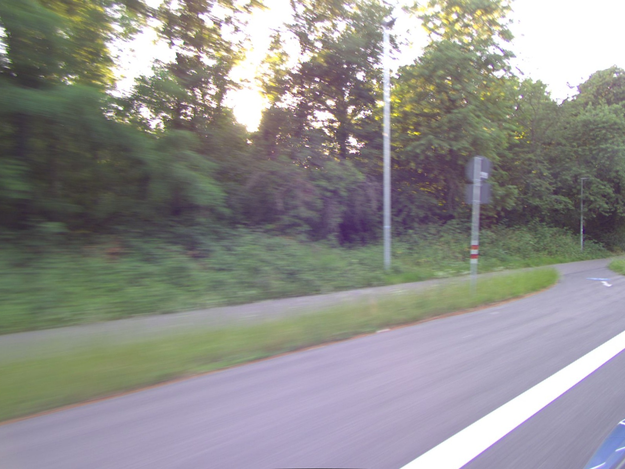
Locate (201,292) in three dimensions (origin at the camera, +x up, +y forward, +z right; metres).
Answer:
(-1.32, 9.16, -2.59)

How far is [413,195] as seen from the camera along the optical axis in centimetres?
2143

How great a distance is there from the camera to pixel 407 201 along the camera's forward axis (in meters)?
19.3

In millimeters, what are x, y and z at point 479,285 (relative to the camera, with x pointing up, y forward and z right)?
(-1072, 8337, 3617)

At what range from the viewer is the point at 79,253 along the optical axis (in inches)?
385

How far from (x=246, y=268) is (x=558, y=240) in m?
22.5

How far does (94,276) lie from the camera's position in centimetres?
821

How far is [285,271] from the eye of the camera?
10753mm

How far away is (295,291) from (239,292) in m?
1.42

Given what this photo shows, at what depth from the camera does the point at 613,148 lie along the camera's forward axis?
84.3 feet

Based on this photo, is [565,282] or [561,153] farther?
[561,153]

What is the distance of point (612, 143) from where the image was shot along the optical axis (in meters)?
25.4

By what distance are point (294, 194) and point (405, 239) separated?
21.4ft

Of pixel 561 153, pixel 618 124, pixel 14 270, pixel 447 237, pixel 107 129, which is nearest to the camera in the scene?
pixel 14 270

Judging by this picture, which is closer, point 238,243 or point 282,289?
point 282,289

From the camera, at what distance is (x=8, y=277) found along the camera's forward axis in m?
7.34

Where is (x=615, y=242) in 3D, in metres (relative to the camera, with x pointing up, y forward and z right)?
(-0.67, 31.99, 25.40)

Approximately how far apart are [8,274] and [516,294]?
1097 centimetres

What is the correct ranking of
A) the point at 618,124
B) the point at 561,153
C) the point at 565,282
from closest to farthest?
the point at 565,282 < the point at 618,124 < the point at 561,153

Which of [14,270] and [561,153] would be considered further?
[561,153]

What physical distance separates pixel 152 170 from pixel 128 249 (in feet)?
7.35

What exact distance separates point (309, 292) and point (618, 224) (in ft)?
113

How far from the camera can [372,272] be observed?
12.6 metres
